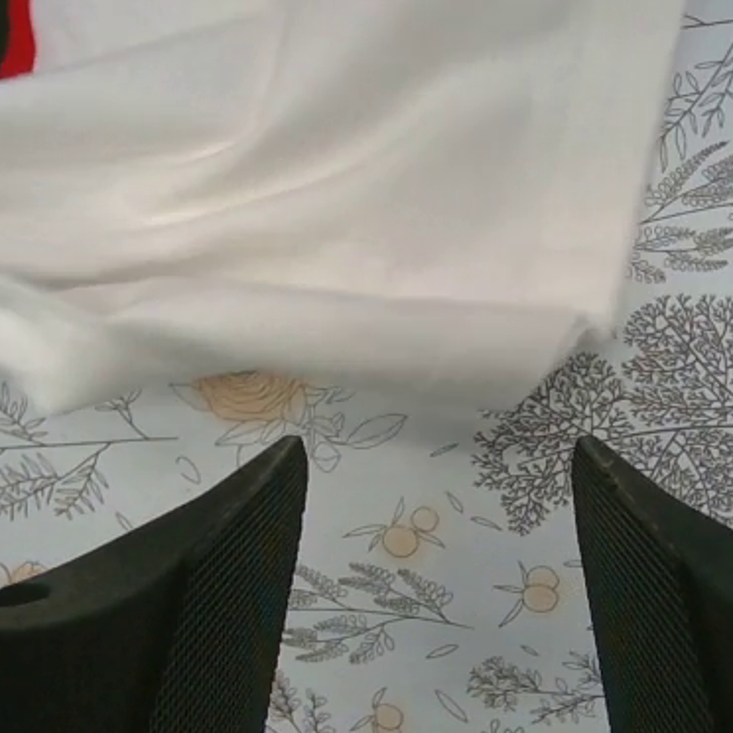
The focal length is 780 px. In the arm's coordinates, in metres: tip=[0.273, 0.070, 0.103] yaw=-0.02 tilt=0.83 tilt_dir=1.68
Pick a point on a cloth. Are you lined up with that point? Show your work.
Cloth: at (182, 125)
Where the gripper would land if lowered vertically: (480, 406)
Gap right in the image: about -0.093 m
Gap up in the image: about 0.086 m
Image right, in the arm's axes = (cos(yaw), sin(yaw)) = (cos(-0.02), sin(-0.02)) = (1.000, -0.020)
Image up, in the arm's axes = (-sin(yaw), cos(yaw)) = (0.020, 1.000)
Move = gap right * image right + gap up * image up = -0.093 * (1.000, -0.020) + 0.086 * (0.020, 1.000) = (-0.091, 0.088) m
New position = tip + move = (0.273, 0.070) + (-0.091, 0.088) = (0.182, 0.158) m
Distance to move = sqrt((-0.091)^2 + 0.088^2) = 0.127 m
Lined up (within 0.02 m)? 0.127 >= 0.02, so no
